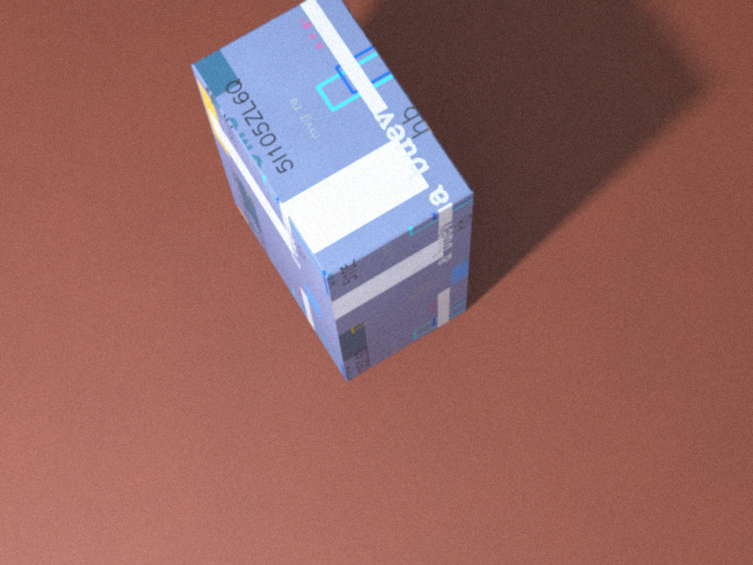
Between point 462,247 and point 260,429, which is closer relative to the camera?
point 462,247

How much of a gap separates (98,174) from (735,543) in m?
0.348

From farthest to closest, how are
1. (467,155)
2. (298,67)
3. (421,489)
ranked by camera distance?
(467,155)
(421,489)
(298,67)

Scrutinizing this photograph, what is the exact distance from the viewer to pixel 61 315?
76.9cm

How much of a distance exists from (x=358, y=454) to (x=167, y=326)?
0.110 metres

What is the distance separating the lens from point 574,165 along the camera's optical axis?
30.89 inches

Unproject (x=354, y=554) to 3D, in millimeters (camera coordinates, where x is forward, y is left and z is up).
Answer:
(729, 10, -123)

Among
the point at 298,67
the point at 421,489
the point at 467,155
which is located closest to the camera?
the point at 298,67

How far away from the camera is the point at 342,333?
682 millimetres

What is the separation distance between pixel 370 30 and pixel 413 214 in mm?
221

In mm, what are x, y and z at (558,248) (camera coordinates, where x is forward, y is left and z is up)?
(771, -87, 16)

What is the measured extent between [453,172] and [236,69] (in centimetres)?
9.6

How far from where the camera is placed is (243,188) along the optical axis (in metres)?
0.711

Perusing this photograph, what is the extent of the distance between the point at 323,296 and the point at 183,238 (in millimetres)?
149

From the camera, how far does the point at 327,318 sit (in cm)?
68.2

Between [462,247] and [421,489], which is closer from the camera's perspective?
[462,247]

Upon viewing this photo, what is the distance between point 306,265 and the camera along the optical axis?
25.53 inches

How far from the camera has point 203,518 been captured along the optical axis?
0.736 meters

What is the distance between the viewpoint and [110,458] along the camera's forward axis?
0.746m

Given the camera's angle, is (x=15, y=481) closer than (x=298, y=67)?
No

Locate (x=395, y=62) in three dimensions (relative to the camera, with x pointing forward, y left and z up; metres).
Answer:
(0.805, -0.010, 0.110)

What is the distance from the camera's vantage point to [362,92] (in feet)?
2.073

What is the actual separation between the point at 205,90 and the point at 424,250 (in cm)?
10.8
